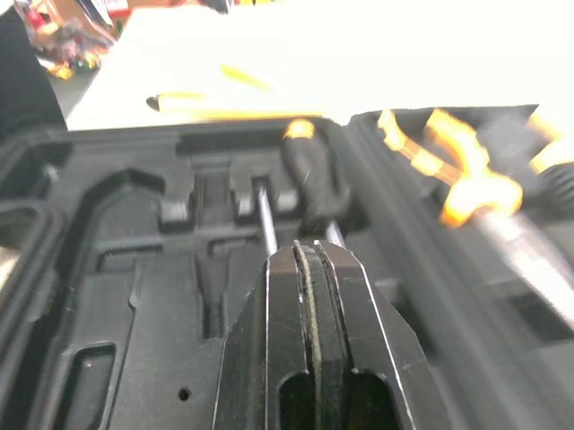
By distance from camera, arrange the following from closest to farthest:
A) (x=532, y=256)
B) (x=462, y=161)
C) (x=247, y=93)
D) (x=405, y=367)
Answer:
1. (x=405, y=367)
2. (x=532, y=256)
3. (x=462, y=161)
4. (x=247, y=93)

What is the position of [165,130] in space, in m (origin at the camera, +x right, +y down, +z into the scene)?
(-0.073, -0.051, 0.217)

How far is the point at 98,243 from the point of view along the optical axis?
0.16 meters

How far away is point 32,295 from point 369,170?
0.501 ft

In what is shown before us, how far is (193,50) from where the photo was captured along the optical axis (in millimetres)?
430

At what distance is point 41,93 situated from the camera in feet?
2.25

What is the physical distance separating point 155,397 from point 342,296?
0.233 feet

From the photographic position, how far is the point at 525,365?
0.343 ft

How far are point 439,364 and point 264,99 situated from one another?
0.858ft

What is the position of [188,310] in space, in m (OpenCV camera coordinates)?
(-0.035, 0.034, 0.127)

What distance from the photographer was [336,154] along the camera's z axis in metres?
0.20

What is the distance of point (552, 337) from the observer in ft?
0.39

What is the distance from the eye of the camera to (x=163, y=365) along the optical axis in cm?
11.1

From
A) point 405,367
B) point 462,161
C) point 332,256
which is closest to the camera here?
point 405,367

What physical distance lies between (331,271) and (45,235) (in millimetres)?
131

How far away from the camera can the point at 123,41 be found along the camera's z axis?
45.4 centimetres

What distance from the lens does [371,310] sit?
2.63 inches

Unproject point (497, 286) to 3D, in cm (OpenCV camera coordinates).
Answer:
(7.8, 2.7, 13.0)

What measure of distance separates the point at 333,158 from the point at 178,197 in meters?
0.09

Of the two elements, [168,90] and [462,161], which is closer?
[462,161]

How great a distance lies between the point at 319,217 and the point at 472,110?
151 millimetres

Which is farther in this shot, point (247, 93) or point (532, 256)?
point (247, 93)

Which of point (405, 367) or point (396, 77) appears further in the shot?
point (396, 77)
